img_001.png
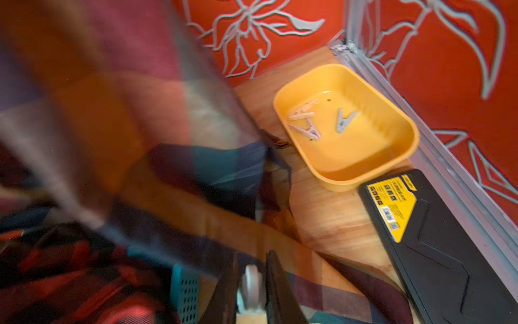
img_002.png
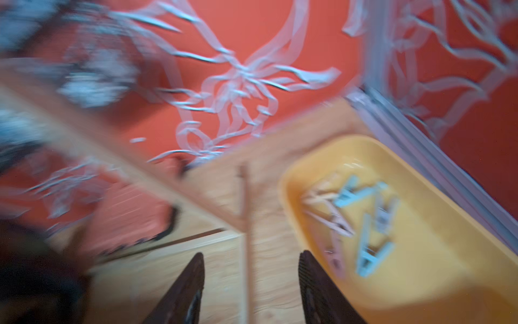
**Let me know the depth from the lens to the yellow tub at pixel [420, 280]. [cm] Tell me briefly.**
I'd estimate 21.8 centimetres.

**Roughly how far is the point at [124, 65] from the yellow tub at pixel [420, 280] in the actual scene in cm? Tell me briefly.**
Just about 56.0 centimetres.

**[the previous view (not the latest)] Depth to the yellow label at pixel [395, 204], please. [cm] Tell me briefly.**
Around 26.2 centimetres.

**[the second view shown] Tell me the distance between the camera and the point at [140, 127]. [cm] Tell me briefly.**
It's 44.9 centimetres away.

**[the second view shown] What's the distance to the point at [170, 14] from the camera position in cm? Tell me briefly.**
Depth: 30.6 centimetres.

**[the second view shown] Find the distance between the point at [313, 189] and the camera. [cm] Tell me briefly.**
I'd estimate 32.6 centimetres.

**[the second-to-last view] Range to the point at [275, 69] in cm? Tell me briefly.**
The depth is 55.3 centimetres.

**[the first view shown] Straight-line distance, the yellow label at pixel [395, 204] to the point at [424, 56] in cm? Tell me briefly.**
It comes to 26.9 centimetres.

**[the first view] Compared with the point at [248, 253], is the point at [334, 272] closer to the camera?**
No

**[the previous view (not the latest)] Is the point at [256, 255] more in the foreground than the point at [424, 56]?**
Yes

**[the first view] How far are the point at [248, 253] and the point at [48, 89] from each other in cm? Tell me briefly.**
roughly 15.6 centimetres

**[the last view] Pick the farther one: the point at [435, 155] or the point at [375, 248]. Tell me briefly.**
The point at [435, 155], I'd say.

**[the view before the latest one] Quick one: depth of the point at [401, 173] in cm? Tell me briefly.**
About 27.8 centimetres from the camera.

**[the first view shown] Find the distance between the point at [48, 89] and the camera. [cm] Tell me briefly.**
It's about 6.9 centimetres away.

